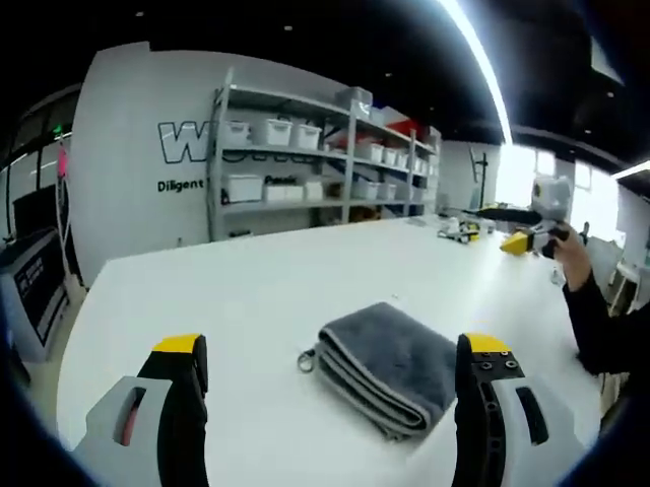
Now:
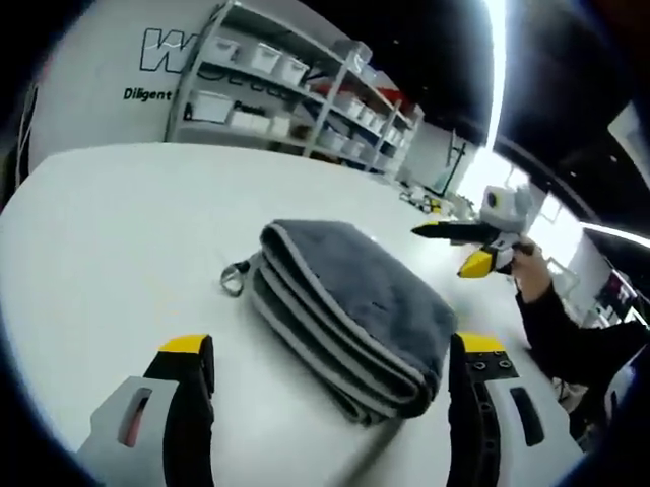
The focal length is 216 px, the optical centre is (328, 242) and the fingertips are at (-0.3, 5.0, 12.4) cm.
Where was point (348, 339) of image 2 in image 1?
[378, 392]
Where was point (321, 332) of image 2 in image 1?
[365, 390]
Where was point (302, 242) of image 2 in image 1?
[345, 336]
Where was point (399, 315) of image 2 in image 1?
[414, 368]
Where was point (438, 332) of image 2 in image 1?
[447, 374]
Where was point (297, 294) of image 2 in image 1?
[345, 369]
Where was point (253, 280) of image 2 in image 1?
[318, 362]
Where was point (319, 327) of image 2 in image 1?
[361, 386]
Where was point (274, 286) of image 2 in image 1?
[331, 365]
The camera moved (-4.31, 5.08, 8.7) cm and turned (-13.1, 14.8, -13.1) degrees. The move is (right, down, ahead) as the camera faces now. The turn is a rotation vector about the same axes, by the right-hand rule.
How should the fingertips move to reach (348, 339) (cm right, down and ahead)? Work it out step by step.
Match in image 1: (378, 392)
Lens distortion: too large to triangulate
Depth ≈ 12.4 cm
Right of the camera ≈ 1.2 cm
Down from the camera ≈ 6.0 cm
Offset = (right, down, depth) - fingertips = (1.2, 6.0, 12.4) - (-0.3, 5.0, 12.4) = (1.5, 1.0, 0.0) cm
Between the fingers? maybe
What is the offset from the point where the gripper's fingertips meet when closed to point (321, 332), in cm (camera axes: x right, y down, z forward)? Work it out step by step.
Match in image 1: (365, 390)
Lens distortion: large, but it has little effect on this depth
Corrected for the turn = (365, 390) rotated by (13.1, -14.8, 13.1) degrees = (282, 325)
Shift in x = 282 - 321 = -39 px
Pixels from centre = 282 - 328 = -46 px
Depth = (focal length * move right - pixels from centre * move ahead) / shift = (216 * (-4.31) - (-46) * 8.7) / (-39) = (-930.96 - (-400.2)) / (-39) = -530.76 / (-39) = 13.6 cm
Right of the camera ≈ -0.5 cm
Down from the camera ≈ 6.1 cm
Offset = (right, down, depth) - fingertips = (-0.5, 6.1, 13.6) - (-0.3, 5.0, 12.4) = (-0.2, 1.1, 1.2) cm
Between the fingers? maybe
